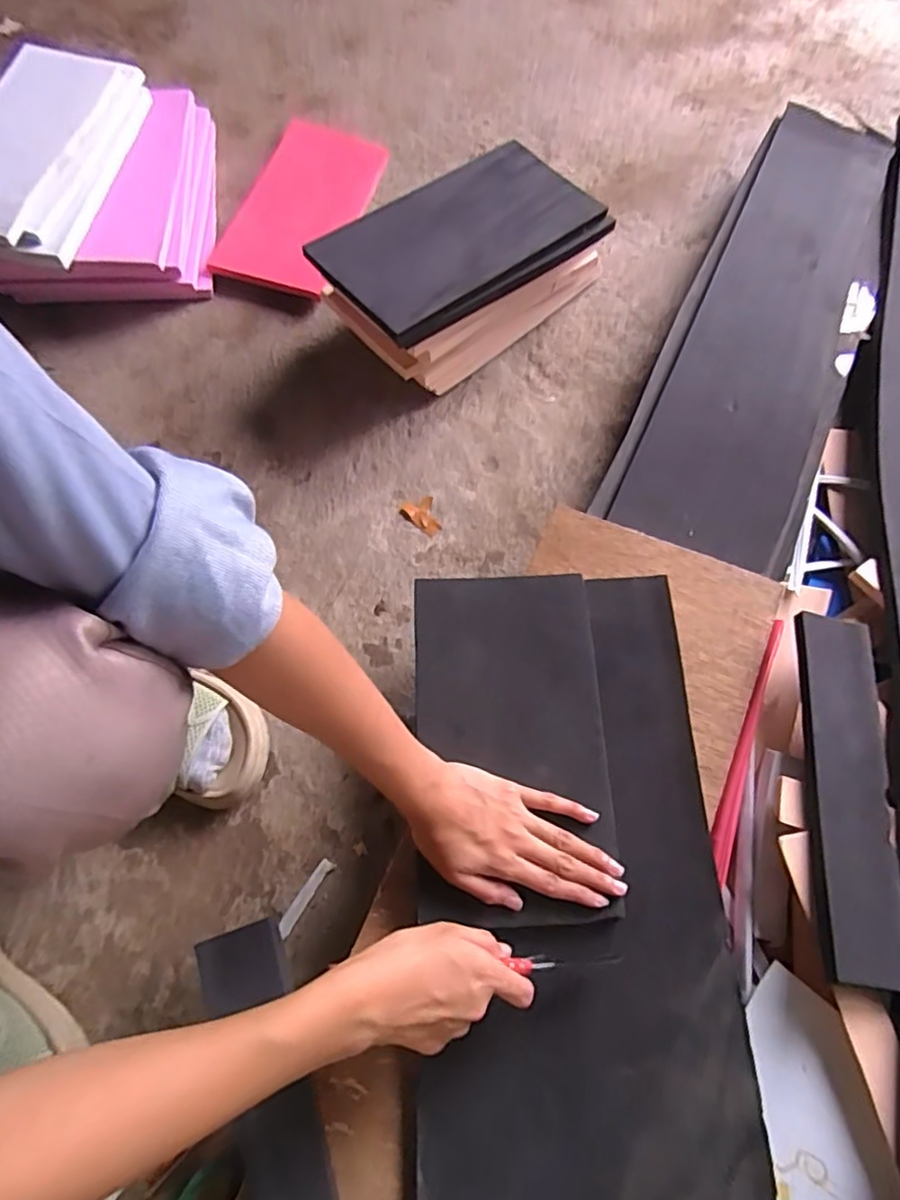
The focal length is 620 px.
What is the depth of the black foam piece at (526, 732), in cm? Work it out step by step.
Endpoints: (506, 577), (517, 930)
True size ~ 28.7 cm
Size in the image = sqrt((517 - 506)**2 + (930 - 577)**2) = 353 px
Distance = focal length * true size / size in the image = 620 * 28.7 / 353 = 50.4 cm
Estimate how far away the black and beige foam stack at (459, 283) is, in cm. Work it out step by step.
Endpoints: (358, 340), (578, 187)
True size ~ 30.1 cm
Size in the image = sqrt((578 - 358)**2 + (340 - 187)**2) = 268 px
Distance = focal length * true size / size in the image = 620 * 30.1 / 268 = 69.6 cm
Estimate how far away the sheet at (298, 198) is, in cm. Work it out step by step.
Endpoints: (342, 130), (259, 285)
True size ~ 22.9 cm
Size in the image = sqrt((342 - 259)**2 + (285 - 130)**2) = 176 px
Distance = focal length * true size / size in the image = 620 * 22.9 / 176 = 80.7 cm
